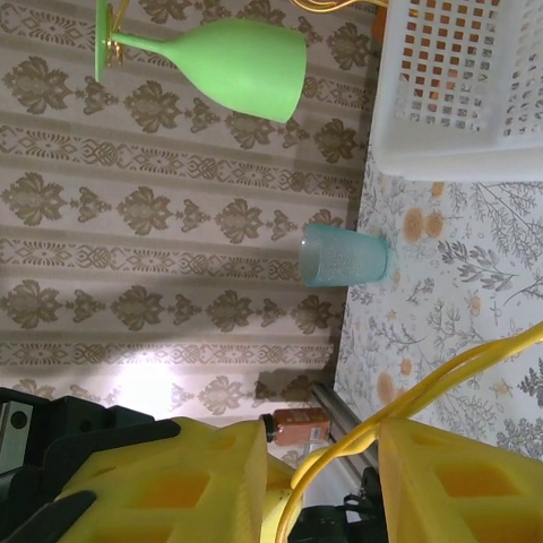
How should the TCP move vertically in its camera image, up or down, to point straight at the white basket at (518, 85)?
up

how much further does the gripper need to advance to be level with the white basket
13.1 inches

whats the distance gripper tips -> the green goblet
14.0 inches

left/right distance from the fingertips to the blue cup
right: 1.2 inches

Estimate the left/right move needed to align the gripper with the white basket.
right: 6.8 inches

